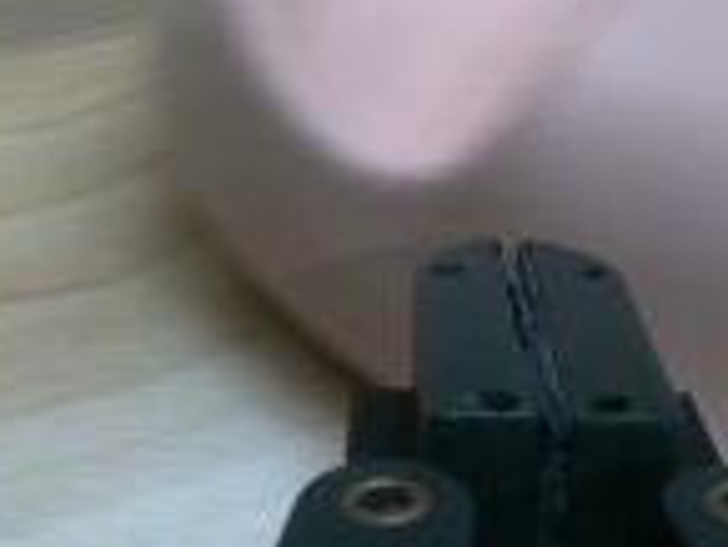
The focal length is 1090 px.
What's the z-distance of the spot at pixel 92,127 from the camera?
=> About 16.3 centimeters.
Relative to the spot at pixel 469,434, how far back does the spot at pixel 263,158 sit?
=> Approximately 6.1 centimeters.
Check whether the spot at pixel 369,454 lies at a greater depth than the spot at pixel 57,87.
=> no
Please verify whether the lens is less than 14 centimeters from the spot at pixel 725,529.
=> yes
